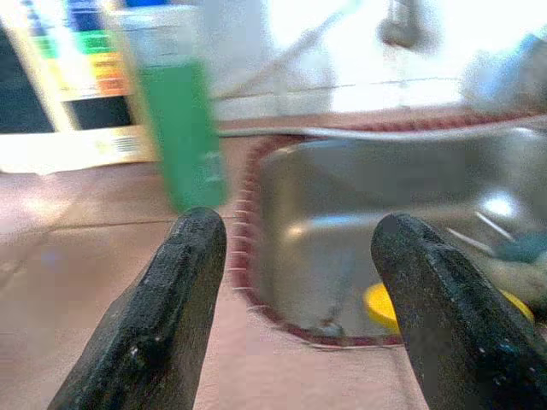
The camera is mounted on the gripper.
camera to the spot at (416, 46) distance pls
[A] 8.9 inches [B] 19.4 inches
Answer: B
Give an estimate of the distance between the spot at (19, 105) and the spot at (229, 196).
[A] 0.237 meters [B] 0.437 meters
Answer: A
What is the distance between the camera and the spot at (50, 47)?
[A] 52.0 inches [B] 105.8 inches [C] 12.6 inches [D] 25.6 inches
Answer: C
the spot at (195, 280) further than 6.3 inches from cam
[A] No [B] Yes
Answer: A
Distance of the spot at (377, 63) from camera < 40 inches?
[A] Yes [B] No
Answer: A
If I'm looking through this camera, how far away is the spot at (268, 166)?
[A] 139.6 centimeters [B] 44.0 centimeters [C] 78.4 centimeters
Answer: B
